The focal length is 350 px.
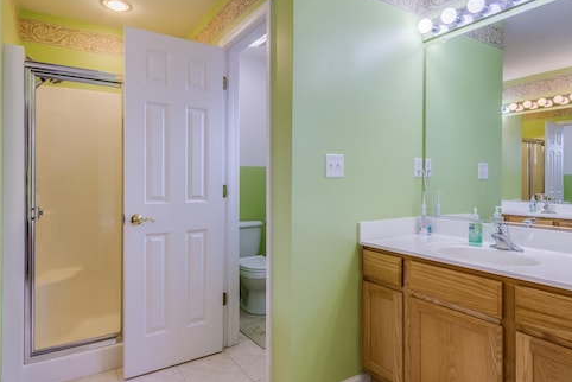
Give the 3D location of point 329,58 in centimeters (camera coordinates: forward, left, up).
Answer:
(177, -22, 67)

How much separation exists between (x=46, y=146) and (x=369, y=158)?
6.46 feet

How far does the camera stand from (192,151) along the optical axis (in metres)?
2.27

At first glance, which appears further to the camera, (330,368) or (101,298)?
(101,298)

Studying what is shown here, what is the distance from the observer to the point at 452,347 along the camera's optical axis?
147 cm

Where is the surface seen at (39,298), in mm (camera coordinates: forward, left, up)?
(2186, 1466, -638)

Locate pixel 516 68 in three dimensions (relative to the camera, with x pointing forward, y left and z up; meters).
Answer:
(1.84, -1.23, 0.66)

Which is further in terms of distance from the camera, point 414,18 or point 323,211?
point 414,18

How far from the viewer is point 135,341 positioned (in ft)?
6.87

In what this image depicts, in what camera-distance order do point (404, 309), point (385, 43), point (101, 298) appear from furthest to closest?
1. point (101, 298)
2. point (385, 43)
3. point (404, 309)

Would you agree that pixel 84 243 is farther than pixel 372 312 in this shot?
Yes

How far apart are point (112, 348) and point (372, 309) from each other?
5.20 feet

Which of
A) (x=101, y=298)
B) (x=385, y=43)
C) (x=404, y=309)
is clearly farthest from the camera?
(x=101, y=298)

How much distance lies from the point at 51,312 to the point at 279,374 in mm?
1486

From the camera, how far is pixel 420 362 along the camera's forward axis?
1.61 meters

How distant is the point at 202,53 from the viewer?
7.47 ft

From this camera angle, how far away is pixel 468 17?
6.27 ft

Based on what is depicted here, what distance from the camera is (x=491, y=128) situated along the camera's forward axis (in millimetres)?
1968

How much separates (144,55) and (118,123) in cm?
61

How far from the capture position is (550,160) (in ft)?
5.64

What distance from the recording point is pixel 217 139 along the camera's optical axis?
2356mm

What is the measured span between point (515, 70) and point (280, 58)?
1264mm

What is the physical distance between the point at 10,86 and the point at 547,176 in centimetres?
279
